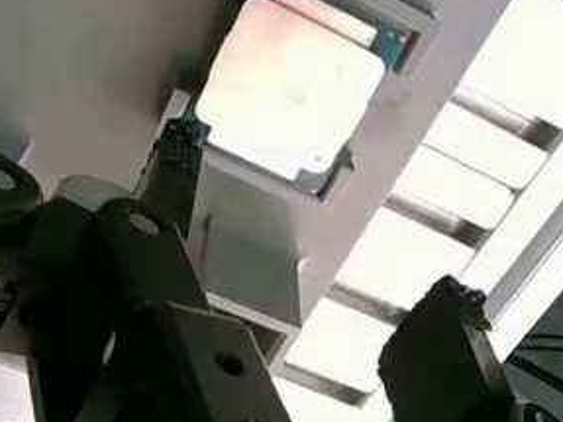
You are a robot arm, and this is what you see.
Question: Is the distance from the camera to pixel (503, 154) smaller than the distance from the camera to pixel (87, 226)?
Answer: No.

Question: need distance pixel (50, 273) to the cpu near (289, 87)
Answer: 12.7cm.

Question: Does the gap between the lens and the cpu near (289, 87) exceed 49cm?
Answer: No.

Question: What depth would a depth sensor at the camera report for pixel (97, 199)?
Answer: 11.9cm.

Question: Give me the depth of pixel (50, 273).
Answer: 10.3cm.

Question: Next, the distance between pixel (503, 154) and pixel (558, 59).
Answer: 3.2cm.

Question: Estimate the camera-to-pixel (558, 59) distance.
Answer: 24.0cm.

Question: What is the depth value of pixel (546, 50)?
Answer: 23.9cm.

